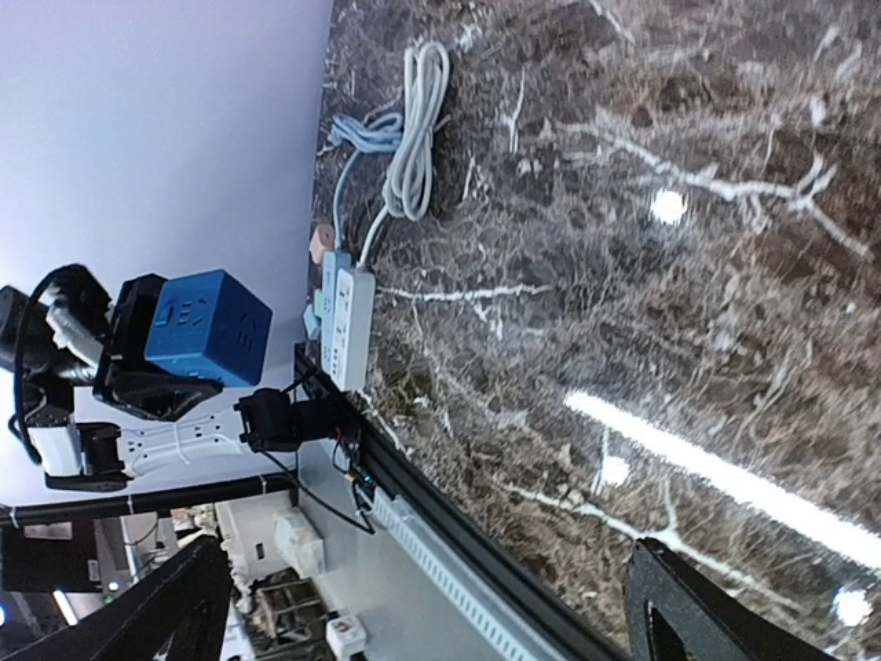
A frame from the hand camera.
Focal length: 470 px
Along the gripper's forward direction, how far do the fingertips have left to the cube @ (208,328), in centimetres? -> roughly 17.7 cm
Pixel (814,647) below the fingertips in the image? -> yes
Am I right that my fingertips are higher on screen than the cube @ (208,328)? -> no
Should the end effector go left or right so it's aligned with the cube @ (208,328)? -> left
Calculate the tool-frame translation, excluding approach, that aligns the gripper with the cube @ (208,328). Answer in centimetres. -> left: 13.3 cm, down: 2.5 cm
